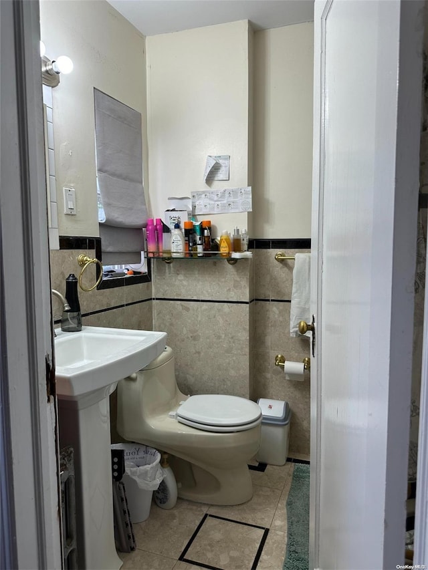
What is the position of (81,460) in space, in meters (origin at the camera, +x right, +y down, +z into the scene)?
(-0.44, 0.58, 1.25)

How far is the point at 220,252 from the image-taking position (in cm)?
207

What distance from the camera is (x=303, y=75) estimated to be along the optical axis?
208 centimetres

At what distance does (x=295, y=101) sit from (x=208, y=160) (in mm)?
576

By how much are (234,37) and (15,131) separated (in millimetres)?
1942

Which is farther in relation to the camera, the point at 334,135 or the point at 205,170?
the point at 205,170

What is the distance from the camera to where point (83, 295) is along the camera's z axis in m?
1.75

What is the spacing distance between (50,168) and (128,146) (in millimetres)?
630

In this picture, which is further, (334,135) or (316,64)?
(316,64)

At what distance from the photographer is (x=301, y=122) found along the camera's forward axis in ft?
6.91

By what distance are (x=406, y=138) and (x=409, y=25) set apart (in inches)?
4.7

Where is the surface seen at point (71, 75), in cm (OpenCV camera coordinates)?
(-63, -92, 166)

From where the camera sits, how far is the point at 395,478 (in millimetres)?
450

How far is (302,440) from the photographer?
89.7 inches

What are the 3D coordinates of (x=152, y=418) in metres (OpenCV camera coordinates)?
(-0.30, 0.65, 1.83)

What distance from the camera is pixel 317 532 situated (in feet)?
3.74

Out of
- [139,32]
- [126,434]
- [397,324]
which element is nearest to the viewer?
[397,324]

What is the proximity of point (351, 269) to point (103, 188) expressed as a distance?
1.51m

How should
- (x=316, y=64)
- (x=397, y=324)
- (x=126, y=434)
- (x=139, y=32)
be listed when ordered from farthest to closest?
(x=139, y=32)
(x=126, y=434)
(x=316, y=64)
(x=397, y=324)

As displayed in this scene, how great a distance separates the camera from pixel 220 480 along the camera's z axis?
1.83 meters

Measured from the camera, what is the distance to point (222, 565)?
1494mm

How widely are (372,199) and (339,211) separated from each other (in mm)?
281
